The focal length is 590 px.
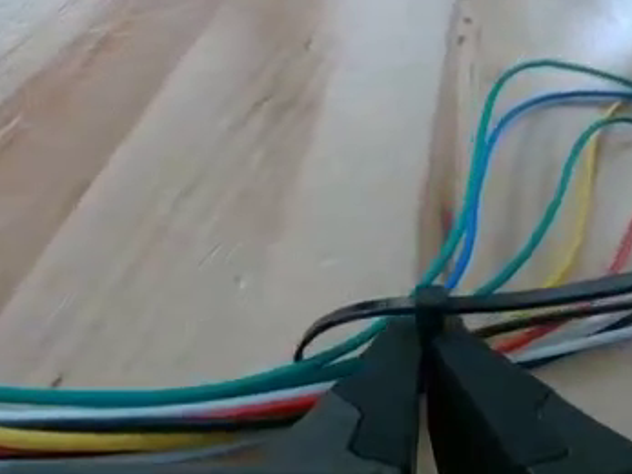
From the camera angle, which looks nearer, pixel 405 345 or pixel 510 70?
pixel 405 345

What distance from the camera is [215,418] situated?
4.18 inches

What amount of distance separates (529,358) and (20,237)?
115 millimetres

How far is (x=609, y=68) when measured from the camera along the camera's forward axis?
0.264 meters

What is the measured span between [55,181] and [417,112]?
0.374 feet

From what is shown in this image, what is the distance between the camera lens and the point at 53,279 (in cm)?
12.1

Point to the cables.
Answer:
(50, 411)

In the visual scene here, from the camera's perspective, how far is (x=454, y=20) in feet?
0.830

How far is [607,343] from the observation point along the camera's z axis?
0.480ft

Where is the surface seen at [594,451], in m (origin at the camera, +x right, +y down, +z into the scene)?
(0.029, 0.022, 0.058)

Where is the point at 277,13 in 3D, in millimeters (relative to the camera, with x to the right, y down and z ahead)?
(-14, -81, 218)

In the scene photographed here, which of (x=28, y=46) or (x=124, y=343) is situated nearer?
(x=124, y=343)

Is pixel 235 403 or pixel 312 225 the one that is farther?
pixel 312 225

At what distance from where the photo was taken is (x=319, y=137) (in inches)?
6.85

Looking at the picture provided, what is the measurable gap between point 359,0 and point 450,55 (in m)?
0.045

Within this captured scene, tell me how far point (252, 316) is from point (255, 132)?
0.062 metres

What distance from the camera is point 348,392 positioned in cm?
7.5

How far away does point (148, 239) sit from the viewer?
0.134 meters
